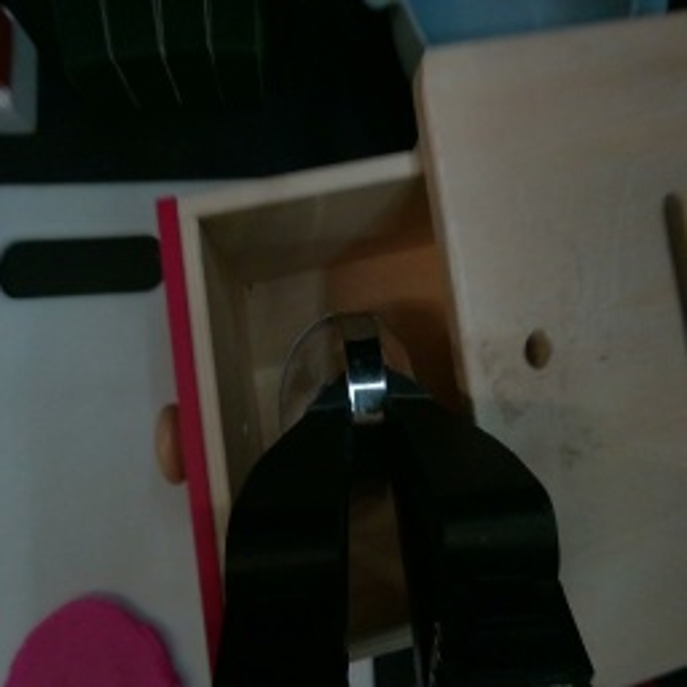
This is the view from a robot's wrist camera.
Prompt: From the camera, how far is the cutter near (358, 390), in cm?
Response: 11.6 centimetres

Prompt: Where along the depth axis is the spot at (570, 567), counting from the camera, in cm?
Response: 12.1 centimetres

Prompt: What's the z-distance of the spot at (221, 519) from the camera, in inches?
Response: 4.3 inches

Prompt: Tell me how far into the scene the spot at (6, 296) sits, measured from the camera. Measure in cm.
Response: 19.3 centimetres

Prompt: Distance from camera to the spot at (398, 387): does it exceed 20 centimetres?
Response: Nope

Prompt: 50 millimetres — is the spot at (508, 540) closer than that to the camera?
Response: Nope

